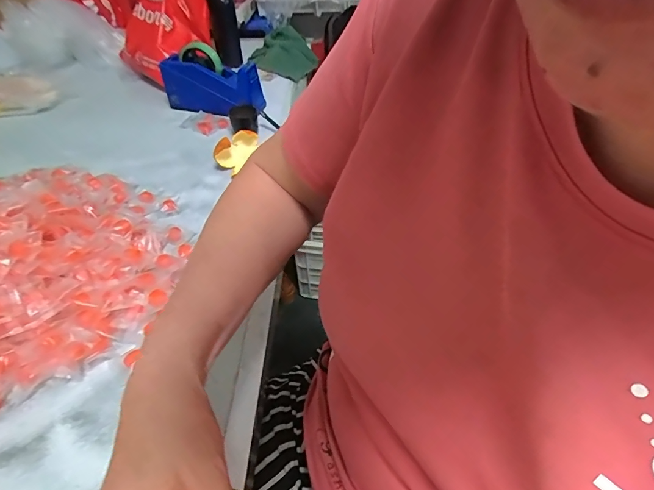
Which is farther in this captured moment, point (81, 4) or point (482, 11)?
point (81, 4)

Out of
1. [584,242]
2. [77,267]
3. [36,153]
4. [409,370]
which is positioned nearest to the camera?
[584,242]

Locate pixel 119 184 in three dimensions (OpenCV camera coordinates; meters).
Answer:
(-0.332, -0.096, 0.597)

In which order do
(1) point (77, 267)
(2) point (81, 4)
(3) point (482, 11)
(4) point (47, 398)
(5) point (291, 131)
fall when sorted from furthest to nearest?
(2) point (81, 4) > (1) point (77, 267) > (4) point (47, 398) > (5) point (291, 131) > (3) point (482, 11)

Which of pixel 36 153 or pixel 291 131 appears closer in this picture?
pixel 291 131

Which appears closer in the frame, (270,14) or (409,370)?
(409,370)

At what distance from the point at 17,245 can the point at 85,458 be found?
252mm

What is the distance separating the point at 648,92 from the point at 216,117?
0.766m

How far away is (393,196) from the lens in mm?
212

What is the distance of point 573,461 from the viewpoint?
0.488 feet

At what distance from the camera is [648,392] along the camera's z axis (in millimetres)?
139

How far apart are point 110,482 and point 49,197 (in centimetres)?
43.2

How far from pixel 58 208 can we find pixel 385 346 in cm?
47.0

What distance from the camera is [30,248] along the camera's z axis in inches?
16.71

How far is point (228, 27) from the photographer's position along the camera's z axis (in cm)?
94.2

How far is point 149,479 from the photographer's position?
0.186m

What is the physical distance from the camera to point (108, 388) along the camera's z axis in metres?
0.384

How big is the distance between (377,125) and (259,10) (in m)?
1.283

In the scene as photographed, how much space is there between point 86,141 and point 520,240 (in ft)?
3.300

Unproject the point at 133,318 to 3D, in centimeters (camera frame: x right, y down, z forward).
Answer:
(-22.2, 8.4, 42.7)

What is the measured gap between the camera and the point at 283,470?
0.405m

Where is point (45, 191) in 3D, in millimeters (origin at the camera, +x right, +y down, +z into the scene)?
(-380, -73, 502)

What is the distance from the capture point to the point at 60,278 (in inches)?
16.56
